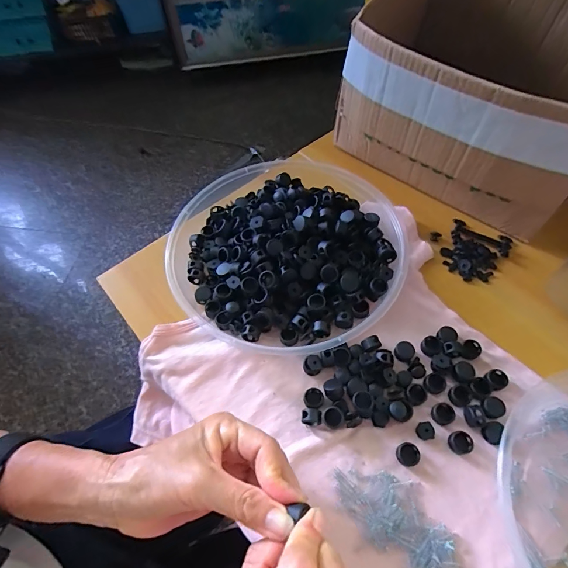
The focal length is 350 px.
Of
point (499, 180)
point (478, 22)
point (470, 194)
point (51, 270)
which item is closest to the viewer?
point (499, 180)

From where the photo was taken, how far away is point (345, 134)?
0.454 m

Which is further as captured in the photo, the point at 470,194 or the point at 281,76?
the point at 281,76

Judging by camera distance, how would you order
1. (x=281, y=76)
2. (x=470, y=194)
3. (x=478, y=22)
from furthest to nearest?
1. (x=281, y=76)
2. (x=478, y=22)
3. (x=470, y=194)

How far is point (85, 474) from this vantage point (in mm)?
231

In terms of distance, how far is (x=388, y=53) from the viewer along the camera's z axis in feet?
1.075

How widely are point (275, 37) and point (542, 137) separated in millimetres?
1341

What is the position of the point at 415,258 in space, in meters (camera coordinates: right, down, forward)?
(0.139, -0.027, 0.376)

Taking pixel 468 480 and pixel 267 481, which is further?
pixel 468 480

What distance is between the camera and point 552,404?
0.973ft

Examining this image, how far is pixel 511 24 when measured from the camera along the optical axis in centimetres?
42.9

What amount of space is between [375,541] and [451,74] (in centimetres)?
37.6

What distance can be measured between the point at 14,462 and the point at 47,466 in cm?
2.7

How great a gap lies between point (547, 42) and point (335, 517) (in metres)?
0.562

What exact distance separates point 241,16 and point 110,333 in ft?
3.790

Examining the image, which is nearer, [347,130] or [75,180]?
[347,130]

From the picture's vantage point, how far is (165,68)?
144.1cm

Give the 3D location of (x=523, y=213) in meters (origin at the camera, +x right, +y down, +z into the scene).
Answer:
(0.247, -0.073, 0.365)

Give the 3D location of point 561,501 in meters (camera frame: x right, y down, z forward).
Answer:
(0.208, 0.163, 0.265)

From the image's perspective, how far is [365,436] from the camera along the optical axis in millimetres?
294

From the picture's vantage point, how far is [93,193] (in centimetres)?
116.5

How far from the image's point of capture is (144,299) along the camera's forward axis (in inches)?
15.06

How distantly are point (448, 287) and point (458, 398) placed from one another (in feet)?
0.379
